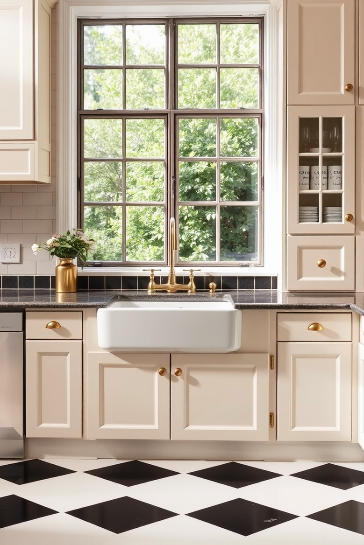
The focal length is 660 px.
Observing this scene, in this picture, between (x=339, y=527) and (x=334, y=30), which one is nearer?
(x=339, y=527)

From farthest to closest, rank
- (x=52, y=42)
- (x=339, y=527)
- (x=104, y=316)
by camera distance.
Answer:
(x=52, y=42) > (x=104, y=316) > (x=339, y=527)

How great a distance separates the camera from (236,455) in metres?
3.39

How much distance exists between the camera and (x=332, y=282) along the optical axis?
358 centimetres

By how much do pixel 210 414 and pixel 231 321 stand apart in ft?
1.67

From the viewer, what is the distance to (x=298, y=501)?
284 centimetres

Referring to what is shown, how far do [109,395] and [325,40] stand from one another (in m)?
2.17

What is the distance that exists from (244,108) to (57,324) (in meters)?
1.74

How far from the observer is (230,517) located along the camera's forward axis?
2667mm

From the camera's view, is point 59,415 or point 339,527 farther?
point 59,415

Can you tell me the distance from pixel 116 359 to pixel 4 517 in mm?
919

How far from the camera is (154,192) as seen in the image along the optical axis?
4.03 metres

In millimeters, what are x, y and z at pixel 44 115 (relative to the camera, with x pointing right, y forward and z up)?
(-770, 3685, 879)

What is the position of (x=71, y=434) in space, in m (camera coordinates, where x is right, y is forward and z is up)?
(-0.56, 3.32, -0.81)

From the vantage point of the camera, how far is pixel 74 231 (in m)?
3.85

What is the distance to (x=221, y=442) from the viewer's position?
3402 mm

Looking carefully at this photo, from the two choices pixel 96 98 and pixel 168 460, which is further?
pixel 96 98

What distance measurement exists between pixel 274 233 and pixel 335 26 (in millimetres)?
1172

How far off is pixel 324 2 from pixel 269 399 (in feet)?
6.85

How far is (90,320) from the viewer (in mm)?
3310

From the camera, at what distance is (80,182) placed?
4013 mm

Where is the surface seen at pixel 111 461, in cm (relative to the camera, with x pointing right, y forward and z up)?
(-36, 336, -96)

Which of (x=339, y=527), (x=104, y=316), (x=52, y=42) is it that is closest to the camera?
(x=339, y=527)
